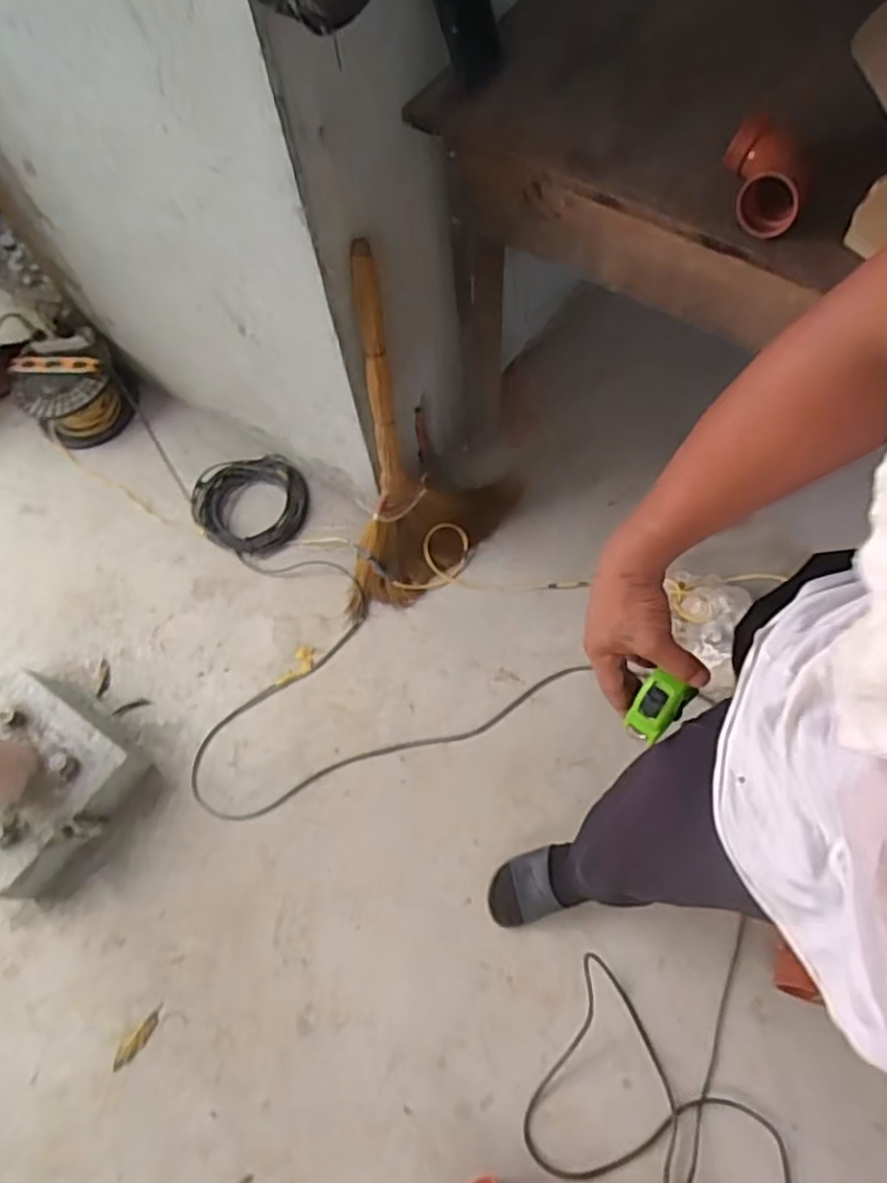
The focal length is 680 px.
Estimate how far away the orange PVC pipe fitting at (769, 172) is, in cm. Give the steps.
Edges: (752, 118), (777, 238)
Real size ≈ 13.3 cm
Size in pixels = √((777 - 752)² + (238 - 118)²) = 123 px
Distance from the camera = focal length · real size / size in pixels = 680 · 13.3 / 123 = 73.5 cm
